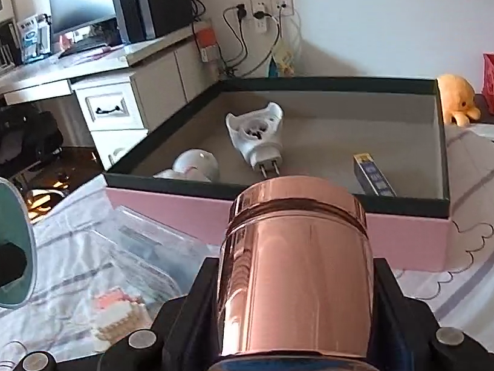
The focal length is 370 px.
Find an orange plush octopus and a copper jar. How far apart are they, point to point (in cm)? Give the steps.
Orange plush octopus: pixel (458, 106), depth ≈ 108.2 cm
Copper jar: pixel (294, 310), depth ≈ 8.4 cm
Difference in the image plane ≈ 58.0 cm
Depth difference = 108.2 - 8.4 = 99.8 cm
Total distance = √(difference in the image plane² + depth difference²) = √(58.0² + 99.8²) = 115.4 cm
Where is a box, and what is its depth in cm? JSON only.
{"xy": [334, 119], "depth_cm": 45.9}
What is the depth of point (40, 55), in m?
1.762
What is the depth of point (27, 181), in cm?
169.6
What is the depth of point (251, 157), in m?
0.359
